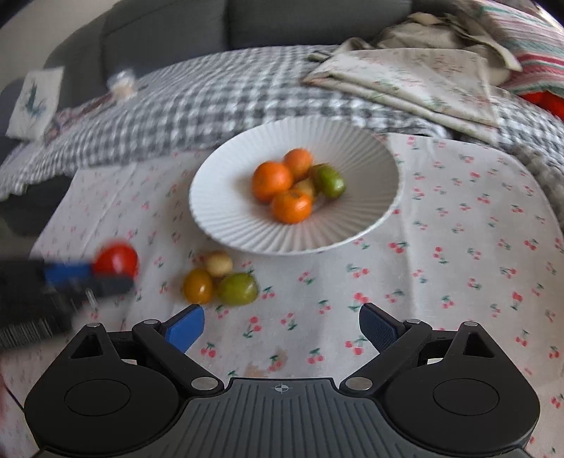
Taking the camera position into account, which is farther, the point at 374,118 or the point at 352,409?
the point at 374,118

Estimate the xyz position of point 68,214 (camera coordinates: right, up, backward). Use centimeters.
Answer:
(-39.1, 5.4, -36.1)

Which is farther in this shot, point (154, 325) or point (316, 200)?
point (316, 200)

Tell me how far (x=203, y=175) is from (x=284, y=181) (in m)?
0.095

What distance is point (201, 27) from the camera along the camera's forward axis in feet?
2.057

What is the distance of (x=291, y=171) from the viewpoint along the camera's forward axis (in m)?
0.273

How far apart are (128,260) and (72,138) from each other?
0.537 m

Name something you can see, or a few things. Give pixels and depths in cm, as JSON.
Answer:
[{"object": "white ribbed plate", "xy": [226, 211], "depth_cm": 25.6}, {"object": "grey checked blanket", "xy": [212, 102], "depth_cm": 36.7}, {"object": "yellow-orange fruit", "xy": [197, 285], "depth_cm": 21.5}]

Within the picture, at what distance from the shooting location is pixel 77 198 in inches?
15.12

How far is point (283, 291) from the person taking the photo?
0.728 feet

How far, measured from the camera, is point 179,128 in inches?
14.63

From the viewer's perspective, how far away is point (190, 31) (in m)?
0.635

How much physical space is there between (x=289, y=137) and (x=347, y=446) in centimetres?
32.9

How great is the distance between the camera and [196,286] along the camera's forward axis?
21.4 centimetres

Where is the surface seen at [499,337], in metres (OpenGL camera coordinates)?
(0.181, -0.078, -0.153)

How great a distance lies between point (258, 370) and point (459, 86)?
0.505 meters

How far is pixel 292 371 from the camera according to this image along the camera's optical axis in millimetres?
179

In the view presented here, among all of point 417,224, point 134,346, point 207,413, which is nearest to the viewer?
point 207,413
